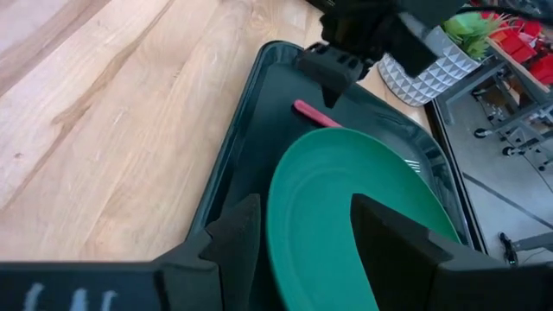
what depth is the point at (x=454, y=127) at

That's 2928 millimeters.

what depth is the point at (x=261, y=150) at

That's 288 millimeters.

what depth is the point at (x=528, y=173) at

That's 3409 millimeters.

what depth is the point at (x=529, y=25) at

That's 2153 millimeters.

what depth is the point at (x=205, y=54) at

That's 320 millimeters.

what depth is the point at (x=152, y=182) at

That's 215 millimeters.

